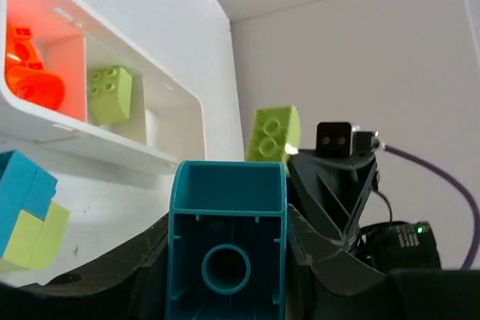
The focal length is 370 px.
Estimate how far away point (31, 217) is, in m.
0.233
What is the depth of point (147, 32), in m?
0.485
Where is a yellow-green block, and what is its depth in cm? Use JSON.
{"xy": [48, 247], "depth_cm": 24.2}
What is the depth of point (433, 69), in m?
0.821
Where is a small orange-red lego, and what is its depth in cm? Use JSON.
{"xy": [35, 85], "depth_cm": 26.0}
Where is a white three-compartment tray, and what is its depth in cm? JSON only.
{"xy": [77, 44], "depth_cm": 29.0}
